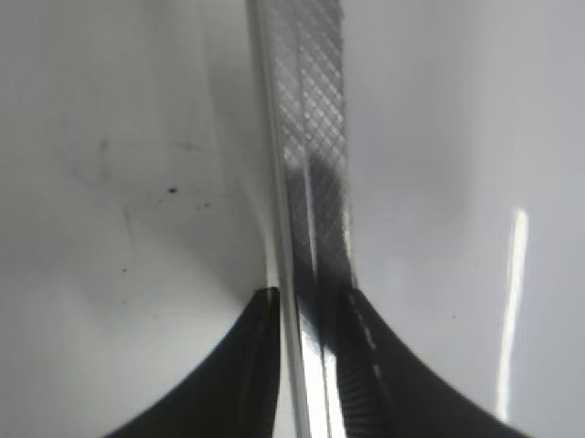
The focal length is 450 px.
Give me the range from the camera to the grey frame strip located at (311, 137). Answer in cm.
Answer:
10.1 cm
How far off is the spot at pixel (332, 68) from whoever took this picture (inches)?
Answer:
3.8 in
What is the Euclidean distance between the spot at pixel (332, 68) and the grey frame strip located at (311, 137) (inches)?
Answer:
0.6 in
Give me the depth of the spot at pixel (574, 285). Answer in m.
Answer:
0.132 m
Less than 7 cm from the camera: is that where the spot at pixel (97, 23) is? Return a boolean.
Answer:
false
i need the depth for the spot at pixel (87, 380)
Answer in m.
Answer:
0.123 m
